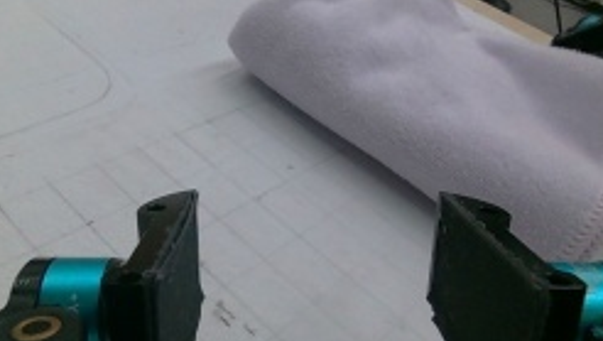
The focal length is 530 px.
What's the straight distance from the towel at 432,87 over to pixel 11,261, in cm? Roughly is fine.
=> I'd say 18 cm.
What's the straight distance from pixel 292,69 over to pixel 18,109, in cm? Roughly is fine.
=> I'd say 12 cm.
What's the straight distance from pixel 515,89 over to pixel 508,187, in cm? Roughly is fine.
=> I'd say 6 cm.
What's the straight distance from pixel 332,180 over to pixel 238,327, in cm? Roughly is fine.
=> I'd say 9 cm.
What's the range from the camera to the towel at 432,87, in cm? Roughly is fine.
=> I'd say 24 cm.
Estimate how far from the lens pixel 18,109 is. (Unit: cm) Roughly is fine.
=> Depth: 21 cm.
